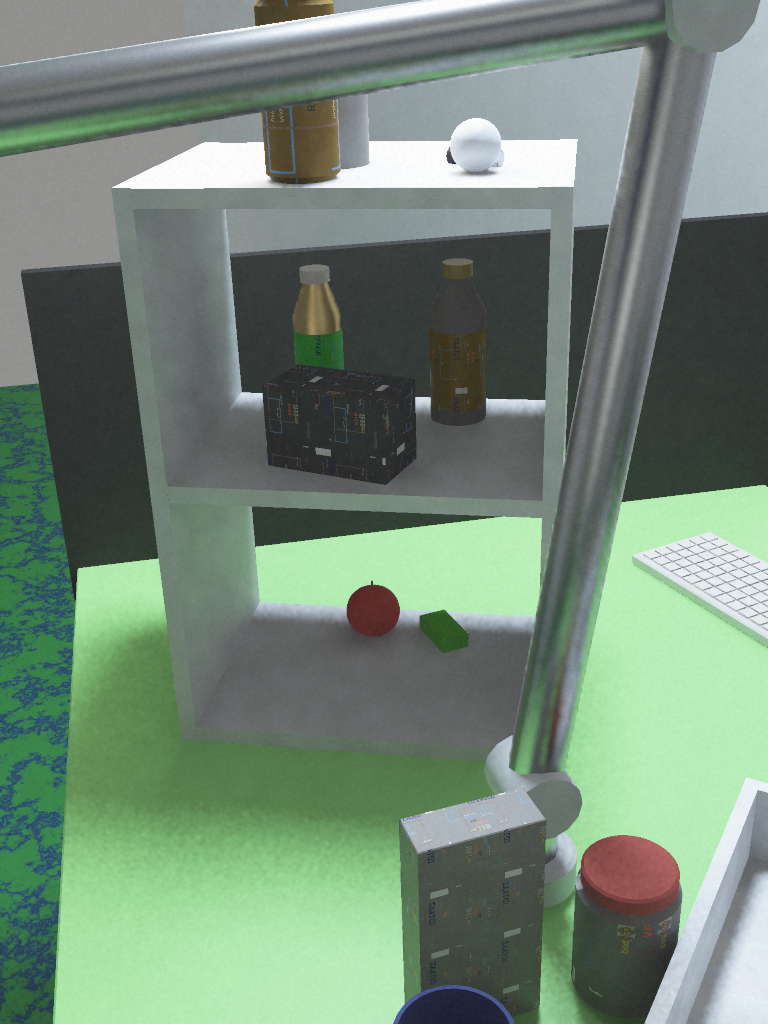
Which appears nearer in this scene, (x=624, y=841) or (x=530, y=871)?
(x=530, y=871)

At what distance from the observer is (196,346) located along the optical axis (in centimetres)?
114.0

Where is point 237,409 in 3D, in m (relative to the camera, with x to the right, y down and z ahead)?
(-0.157, -0.110, 1.252)

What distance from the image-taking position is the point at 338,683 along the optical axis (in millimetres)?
1250

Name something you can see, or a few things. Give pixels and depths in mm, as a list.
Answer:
- bottle (457,348): 1153 mm

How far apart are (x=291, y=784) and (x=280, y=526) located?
0.52m

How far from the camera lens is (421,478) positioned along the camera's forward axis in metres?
1.07

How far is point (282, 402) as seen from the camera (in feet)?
3.52

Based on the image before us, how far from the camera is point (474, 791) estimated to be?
110.7cm

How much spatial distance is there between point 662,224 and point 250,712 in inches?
26.58

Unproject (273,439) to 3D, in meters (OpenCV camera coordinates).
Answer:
(-0.103, -0.068, 1.094)

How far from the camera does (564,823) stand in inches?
37.01

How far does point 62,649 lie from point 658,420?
6.356 feet

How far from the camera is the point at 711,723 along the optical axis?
119.3 centimetres

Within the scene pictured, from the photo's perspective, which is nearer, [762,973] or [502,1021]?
[502,1021]

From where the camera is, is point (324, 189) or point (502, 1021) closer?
point (502, 1021)

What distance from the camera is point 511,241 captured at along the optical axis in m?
1.48

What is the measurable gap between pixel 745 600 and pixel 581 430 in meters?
0.65
